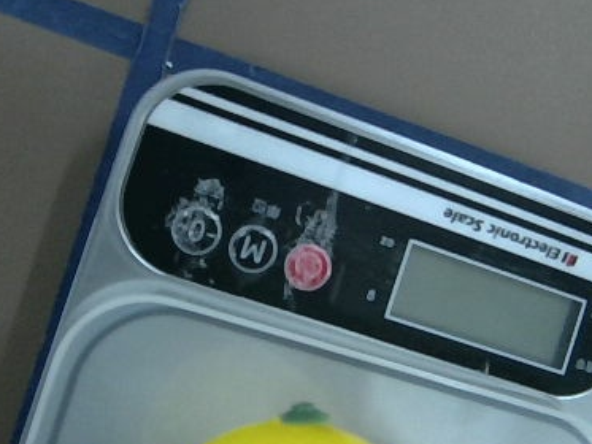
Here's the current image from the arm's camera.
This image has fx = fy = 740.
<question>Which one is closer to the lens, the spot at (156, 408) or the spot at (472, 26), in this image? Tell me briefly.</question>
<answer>Pretty sure it's the spot at (156, 408).</answer>
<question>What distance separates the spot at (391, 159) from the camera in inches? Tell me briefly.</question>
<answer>About 7.3 inches from the camera.</answer>
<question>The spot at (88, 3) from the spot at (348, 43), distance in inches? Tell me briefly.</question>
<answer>Around 2.7 inches, point to point.</answer>
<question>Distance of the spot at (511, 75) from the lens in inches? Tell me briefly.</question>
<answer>I'd estimate 8.4 inches.</answer>
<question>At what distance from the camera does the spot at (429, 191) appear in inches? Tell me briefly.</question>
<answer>Looks like 7.4 inches.</answer>
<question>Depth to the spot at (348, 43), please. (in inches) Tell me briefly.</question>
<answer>8.0 inches.</answer>
